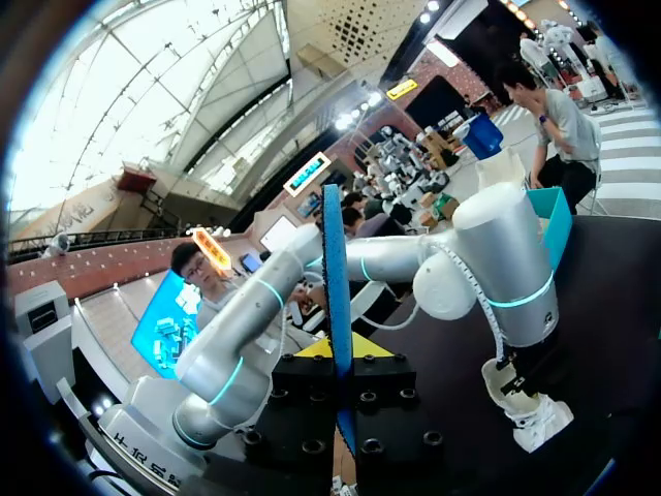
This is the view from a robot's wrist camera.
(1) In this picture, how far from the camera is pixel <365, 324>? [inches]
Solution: 59.3 in from the camera.
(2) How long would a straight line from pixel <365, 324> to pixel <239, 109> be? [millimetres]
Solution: Just about 6315 mm.
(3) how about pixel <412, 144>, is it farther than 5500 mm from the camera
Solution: No.
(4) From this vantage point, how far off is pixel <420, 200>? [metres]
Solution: The depth is 3.910 m.
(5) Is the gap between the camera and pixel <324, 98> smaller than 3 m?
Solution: No.
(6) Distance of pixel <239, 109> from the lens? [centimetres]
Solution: Depth: 455.4 cm.
